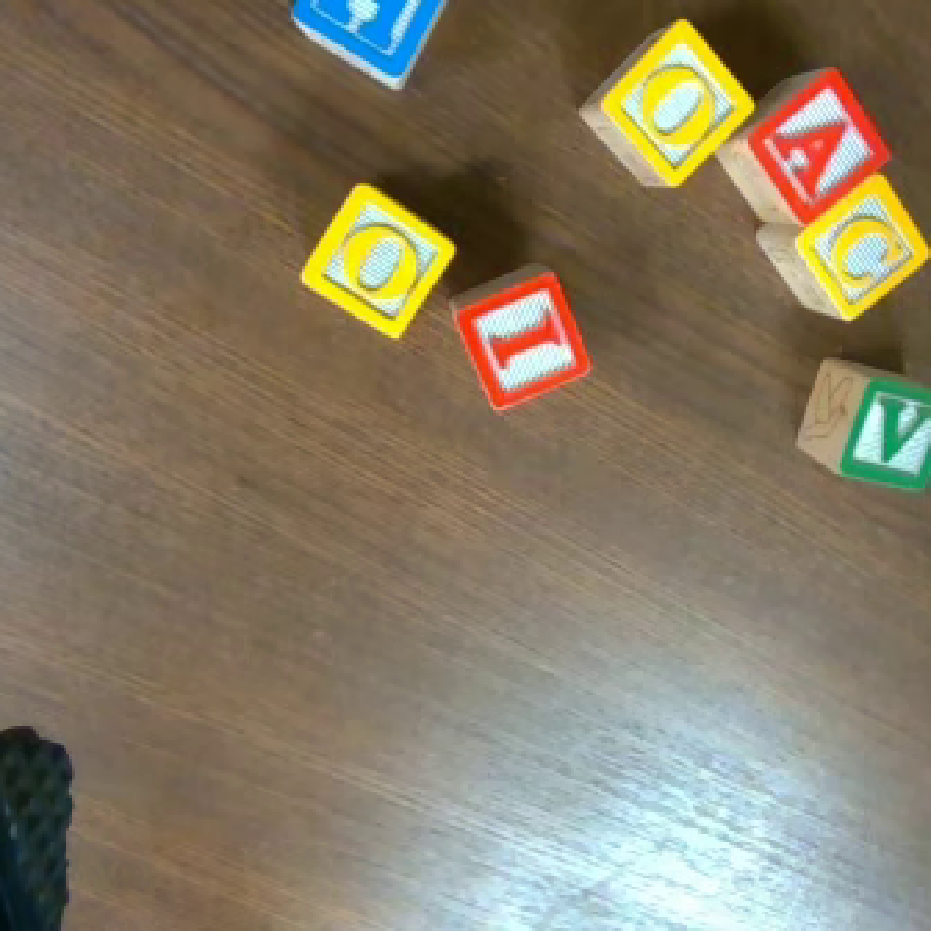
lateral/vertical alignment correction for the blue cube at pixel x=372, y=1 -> left 3.3 centimetres, up 7.6 centimetres
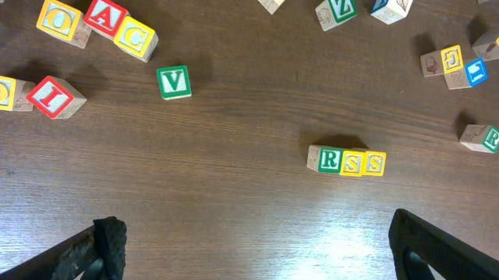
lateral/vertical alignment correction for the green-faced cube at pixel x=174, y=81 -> left 7.7 centimetres, up 1.3 centimetres
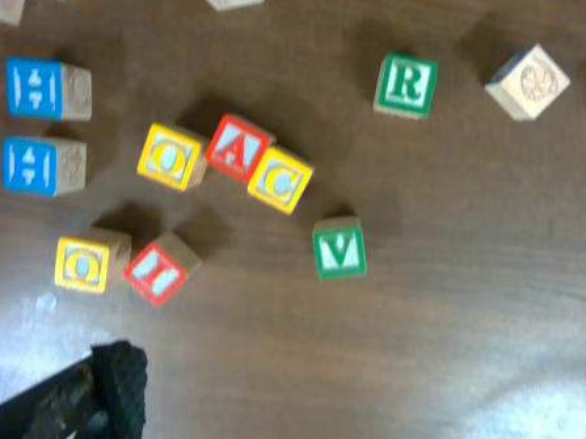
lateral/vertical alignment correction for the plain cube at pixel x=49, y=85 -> left 17.2 centimetres, up 3.2 centimetres
